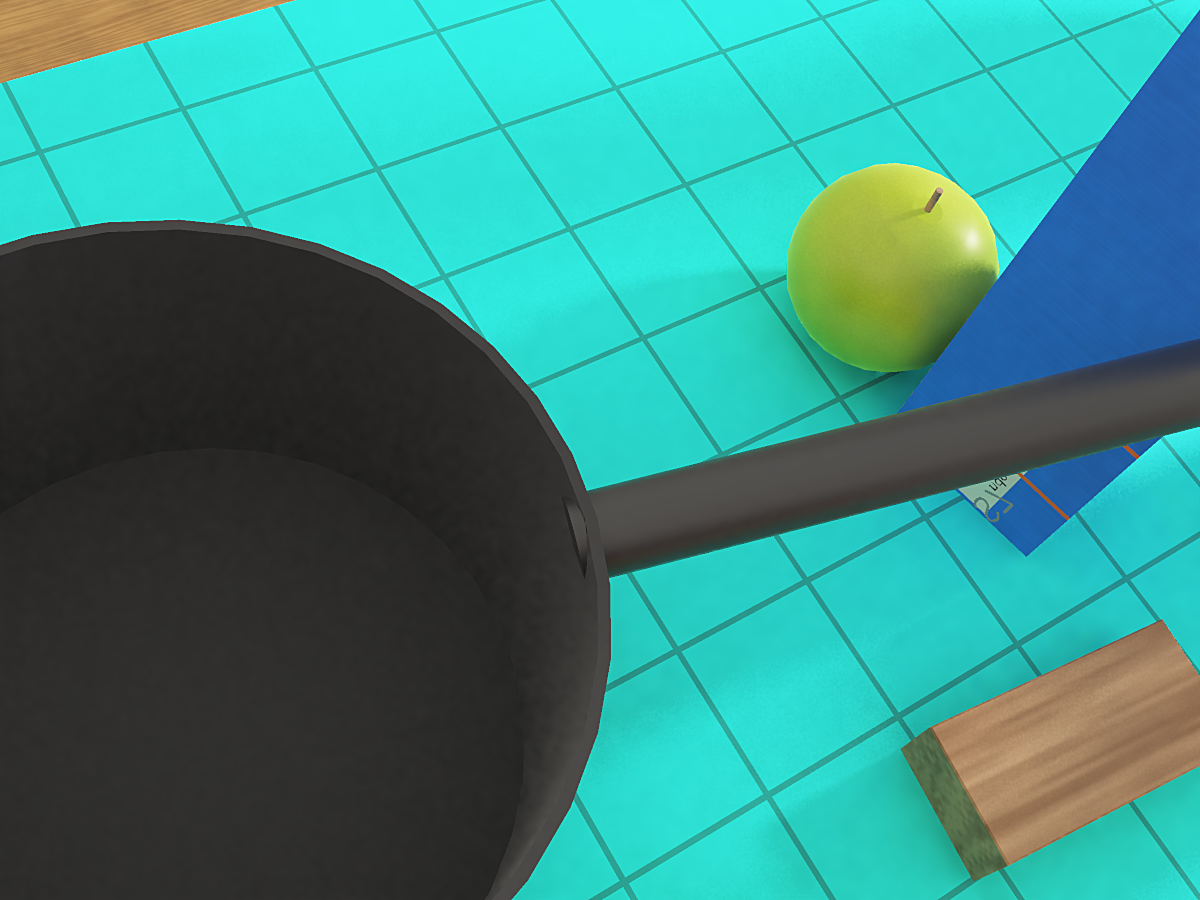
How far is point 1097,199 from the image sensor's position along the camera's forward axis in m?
0.361

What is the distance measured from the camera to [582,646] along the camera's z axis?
0.322 m

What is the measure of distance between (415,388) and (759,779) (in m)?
0.161

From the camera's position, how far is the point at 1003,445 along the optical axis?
0.328 m

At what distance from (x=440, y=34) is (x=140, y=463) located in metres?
0.217

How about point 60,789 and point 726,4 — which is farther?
point 726,4

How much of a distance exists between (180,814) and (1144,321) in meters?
0.300

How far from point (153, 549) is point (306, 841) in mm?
101

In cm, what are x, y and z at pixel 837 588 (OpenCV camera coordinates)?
(7.9, 4.6, 45.1)

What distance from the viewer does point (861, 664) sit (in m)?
0.439

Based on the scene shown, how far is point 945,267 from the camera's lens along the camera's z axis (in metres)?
0.442

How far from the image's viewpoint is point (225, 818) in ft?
1.242

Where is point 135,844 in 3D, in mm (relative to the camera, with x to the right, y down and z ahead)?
(-128, 108, 371)

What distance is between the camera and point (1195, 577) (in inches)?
18.79

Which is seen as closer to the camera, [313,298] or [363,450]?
[313,298]

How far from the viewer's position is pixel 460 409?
1.189 ft

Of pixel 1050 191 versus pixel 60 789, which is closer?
pixel 60 789
